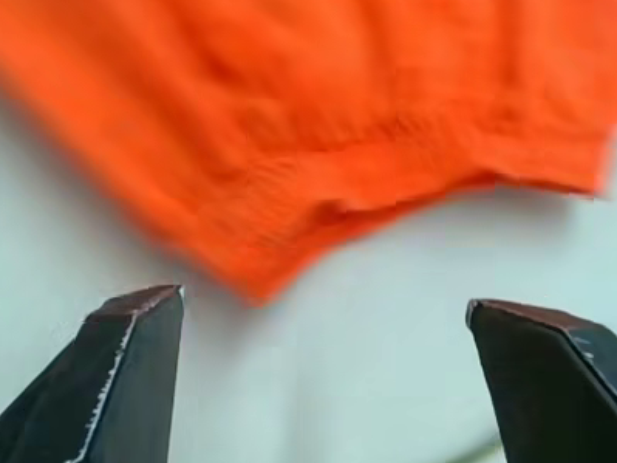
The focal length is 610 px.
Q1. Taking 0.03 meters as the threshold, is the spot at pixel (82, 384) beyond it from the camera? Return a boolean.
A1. true

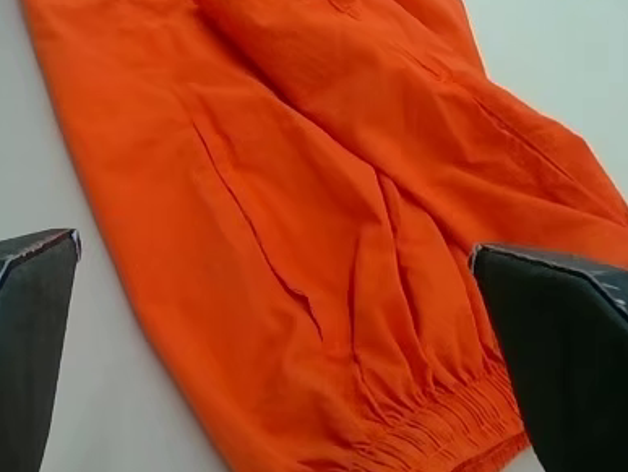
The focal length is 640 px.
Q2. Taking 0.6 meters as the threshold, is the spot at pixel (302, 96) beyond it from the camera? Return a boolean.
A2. false

